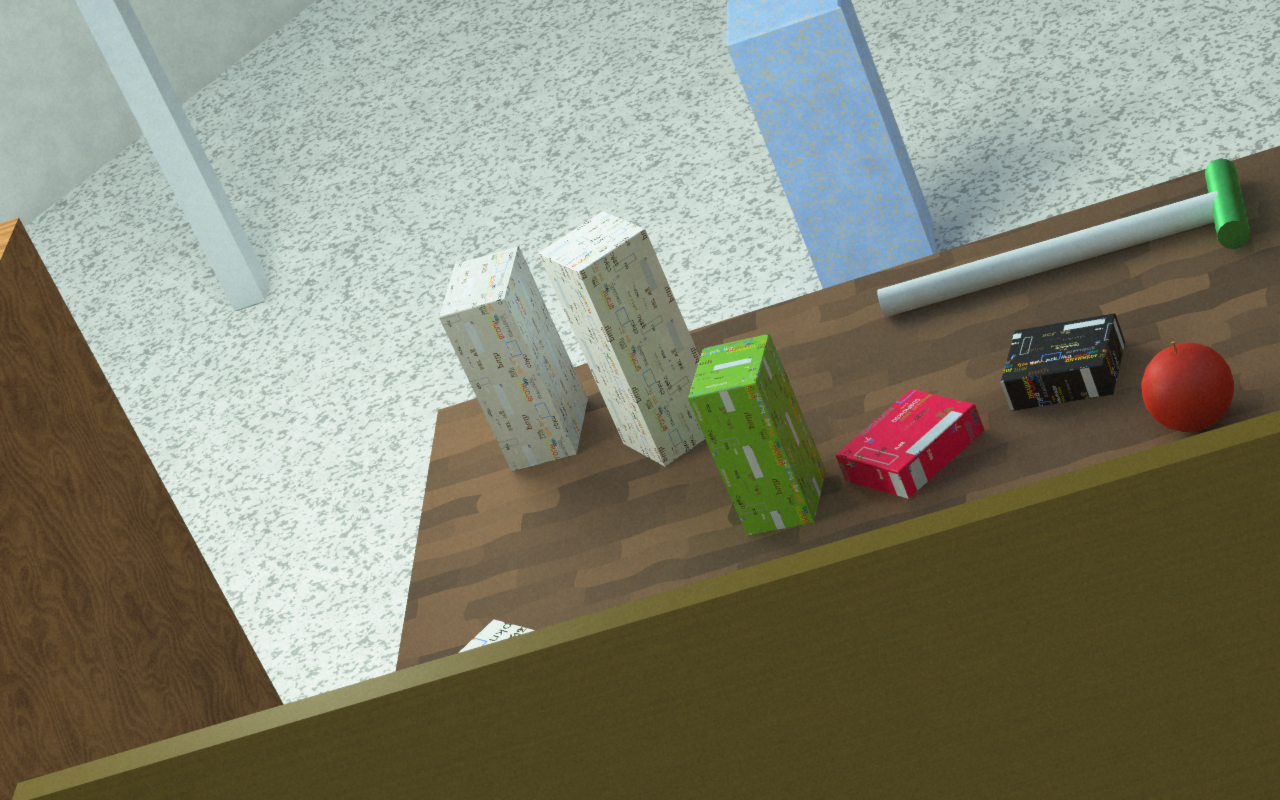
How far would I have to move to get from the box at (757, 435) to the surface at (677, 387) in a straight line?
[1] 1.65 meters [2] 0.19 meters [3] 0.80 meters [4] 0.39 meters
[2]
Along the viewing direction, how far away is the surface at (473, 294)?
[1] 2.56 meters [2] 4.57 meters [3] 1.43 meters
[1]
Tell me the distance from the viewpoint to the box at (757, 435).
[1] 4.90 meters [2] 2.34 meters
[2]
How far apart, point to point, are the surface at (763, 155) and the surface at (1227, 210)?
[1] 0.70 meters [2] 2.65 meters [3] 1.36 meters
[2]
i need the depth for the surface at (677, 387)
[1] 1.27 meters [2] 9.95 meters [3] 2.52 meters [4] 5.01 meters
[3]
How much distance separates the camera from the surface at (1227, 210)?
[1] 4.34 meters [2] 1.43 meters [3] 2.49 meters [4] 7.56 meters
[3]
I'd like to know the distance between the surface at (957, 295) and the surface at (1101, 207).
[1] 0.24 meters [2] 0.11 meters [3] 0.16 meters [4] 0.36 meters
[3]
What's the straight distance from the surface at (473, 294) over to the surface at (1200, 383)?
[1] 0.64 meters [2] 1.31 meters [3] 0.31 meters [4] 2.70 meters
[1]
